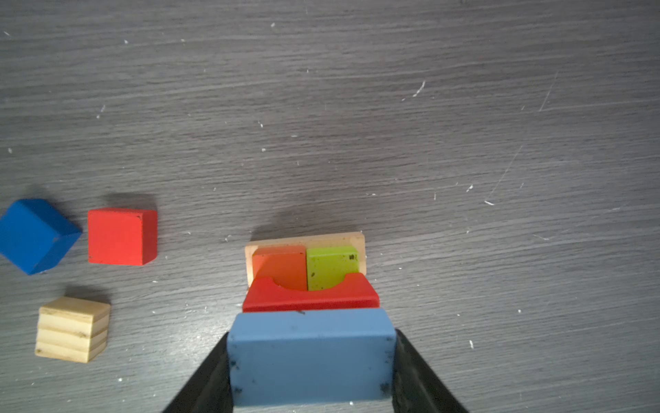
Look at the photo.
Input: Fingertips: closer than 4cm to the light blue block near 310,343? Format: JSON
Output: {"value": true}
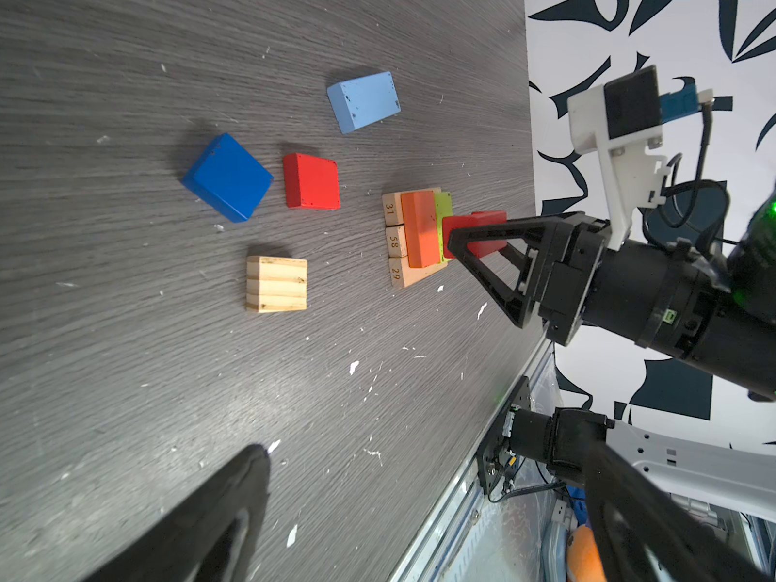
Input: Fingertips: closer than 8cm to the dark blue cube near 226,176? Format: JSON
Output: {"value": false}
